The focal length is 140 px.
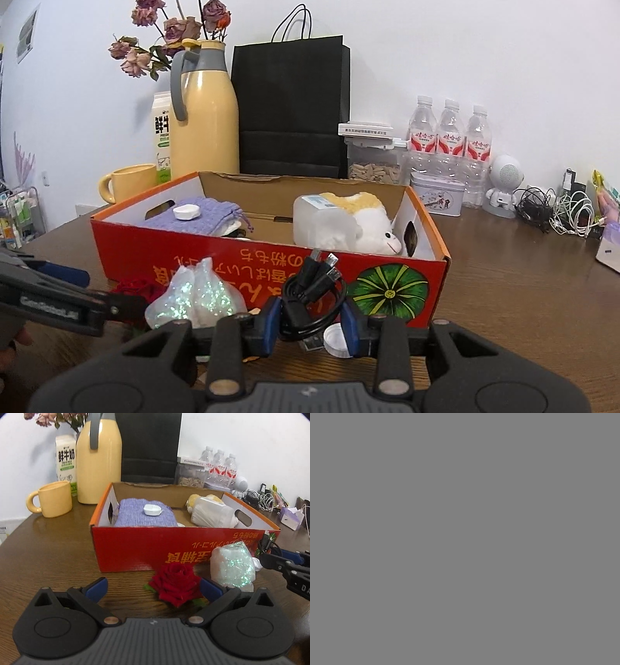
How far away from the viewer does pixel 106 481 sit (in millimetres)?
355

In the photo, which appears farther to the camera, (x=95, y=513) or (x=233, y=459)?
(x=233, y=459)

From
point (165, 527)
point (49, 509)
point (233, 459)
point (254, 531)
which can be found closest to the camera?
point (165, 527)

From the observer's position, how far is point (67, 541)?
22.9 cm

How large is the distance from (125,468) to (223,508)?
1.207 feet

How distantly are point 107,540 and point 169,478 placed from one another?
1.383 feet

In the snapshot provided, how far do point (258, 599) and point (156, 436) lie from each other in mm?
524

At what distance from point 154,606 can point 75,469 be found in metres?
0.49

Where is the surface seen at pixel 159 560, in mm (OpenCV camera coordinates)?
(6, 23, 182)

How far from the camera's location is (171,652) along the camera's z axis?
4.0 centimetres

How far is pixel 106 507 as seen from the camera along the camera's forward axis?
21.7 cm

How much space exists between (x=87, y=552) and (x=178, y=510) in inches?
10.12

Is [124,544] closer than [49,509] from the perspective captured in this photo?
Yes

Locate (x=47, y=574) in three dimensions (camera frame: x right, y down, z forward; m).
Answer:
(-0.152, 0.046, 0.162)

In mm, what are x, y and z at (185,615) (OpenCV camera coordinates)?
(35, 80, 143)

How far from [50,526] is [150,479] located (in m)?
0.36

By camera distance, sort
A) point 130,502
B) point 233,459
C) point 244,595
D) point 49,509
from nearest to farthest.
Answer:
point 244,595
point 130,502
point 49,509
point 233,459

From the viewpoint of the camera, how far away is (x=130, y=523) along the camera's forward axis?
197mm

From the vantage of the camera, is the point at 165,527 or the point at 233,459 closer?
the point at 165,527

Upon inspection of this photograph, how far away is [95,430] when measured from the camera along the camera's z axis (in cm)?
23.9

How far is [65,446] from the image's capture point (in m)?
0.33

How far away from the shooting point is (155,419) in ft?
1.20

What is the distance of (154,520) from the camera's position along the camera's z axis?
0.21m
